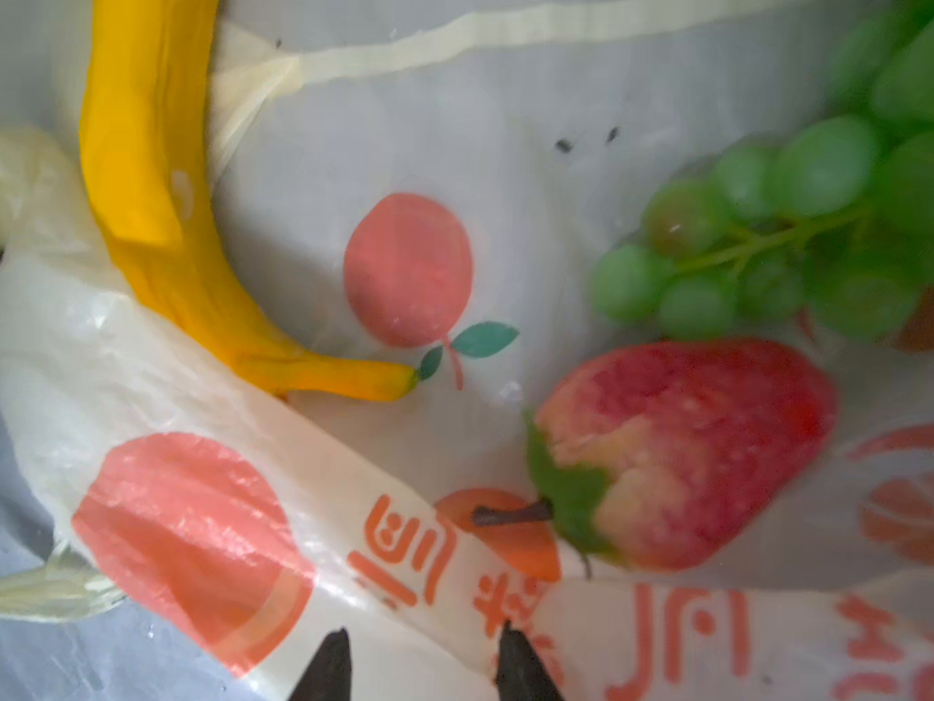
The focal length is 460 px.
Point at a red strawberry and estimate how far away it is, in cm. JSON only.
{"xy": [685, 452], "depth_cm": 9.4}
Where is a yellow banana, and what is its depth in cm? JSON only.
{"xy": [155, 177], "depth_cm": 12.7}
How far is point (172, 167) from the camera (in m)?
0.13
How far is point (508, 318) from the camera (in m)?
0.14
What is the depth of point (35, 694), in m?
0.20
